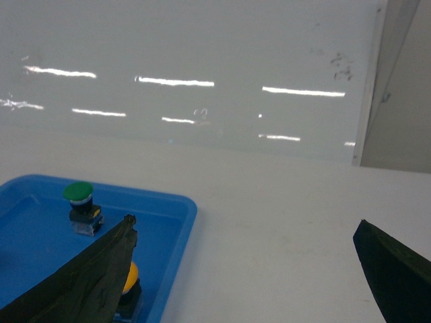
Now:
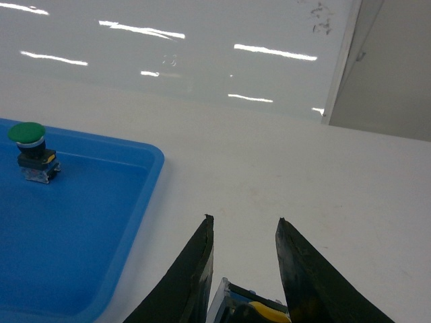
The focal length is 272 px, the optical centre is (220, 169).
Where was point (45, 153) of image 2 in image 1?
[92, 208]
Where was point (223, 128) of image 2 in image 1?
[252, 175]
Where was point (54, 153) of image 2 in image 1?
[99, 208]
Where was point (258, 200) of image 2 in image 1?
[290, 248]
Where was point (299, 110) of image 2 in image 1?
[327, 153]
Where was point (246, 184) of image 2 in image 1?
[277, 232]
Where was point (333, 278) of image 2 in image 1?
on the gripper
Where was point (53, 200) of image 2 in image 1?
hidden
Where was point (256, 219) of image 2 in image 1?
[289, 269]
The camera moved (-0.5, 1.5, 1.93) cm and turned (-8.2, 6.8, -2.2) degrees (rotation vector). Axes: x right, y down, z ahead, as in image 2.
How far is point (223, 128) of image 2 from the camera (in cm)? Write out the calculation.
Match in image 1: (252, 175)
Lens distortion: small
Without the rotation = (252, 175) rotated by (8.2, -6.8, 2.2) degrees = (220, 137)
Disparity in y = 137 - 128 = 9 px, too small to triangulate
Depth ≈ 53.2 cm
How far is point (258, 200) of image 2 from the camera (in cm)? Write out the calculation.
Match in image 1: (290, 248)
Lens distortion: small
Without the rotation = (290, 248) rotated by (8.2, -6.8, 2.2) degrees = (253, 208)
Disparity in y = 208 - 200 = 8 px, too small to triangulate
Depth ≈ 40.5 cm
